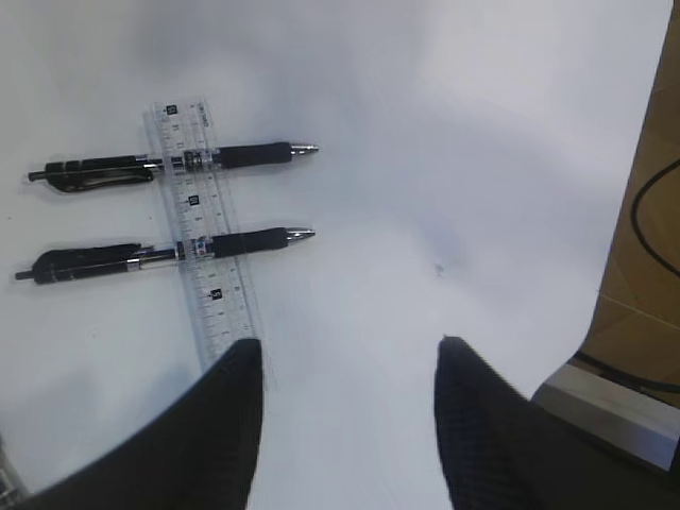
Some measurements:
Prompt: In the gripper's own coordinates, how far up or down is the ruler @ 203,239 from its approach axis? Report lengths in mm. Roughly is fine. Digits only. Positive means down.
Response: 25

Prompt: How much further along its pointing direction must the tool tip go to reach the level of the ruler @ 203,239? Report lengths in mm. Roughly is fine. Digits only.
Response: 151

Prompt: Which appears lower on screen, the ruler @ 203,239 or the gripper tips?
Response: the gripper tips

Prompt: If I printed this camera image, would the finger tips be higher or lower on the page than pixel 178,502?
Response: higher

